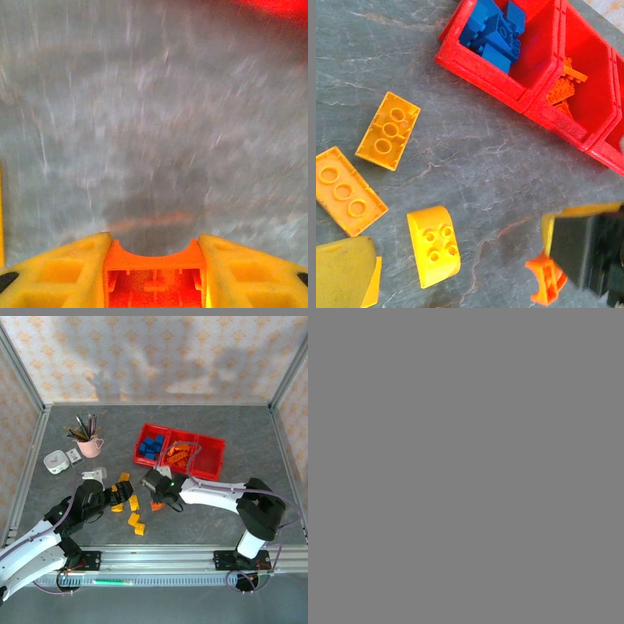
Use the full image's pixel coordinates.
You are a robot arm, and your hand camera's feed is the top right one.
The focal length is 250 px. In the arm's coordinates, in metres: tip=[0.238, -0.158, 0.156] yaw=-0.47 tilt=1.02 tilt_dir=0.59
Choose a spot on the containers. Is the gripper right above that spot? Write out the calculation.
Containers: at (483, 80)
Where the gripper would land: (385, 252)
Error right in the picture: about 0.067 m
Error up in the picture: about 0.177 m
Picture right, in the arm's axes = (cos(yaw), sin(yaw)) = (cos(-0.47), sin(-0.47)) = (0.892, -0.453)
Picture up, in the arm's axes = (-sin(yaw), cos(yaw)) = (0.453, 0.892)
Move = error right * picture right + error up * picture up = 0.067 * (0.892, -0.453) + 0.177 * (0.453, 0.892) = (0.140, 0.128) m
Target = tip + move = (0.238, -0.158) + (0.140, 0.128) = (0.378, -0.030) m
Distance to move = sqrt(0.140^2 + 0.128^2) = 0.190 m
Lined up (within 0.02 m)? 0.190 >= 0.02, so no
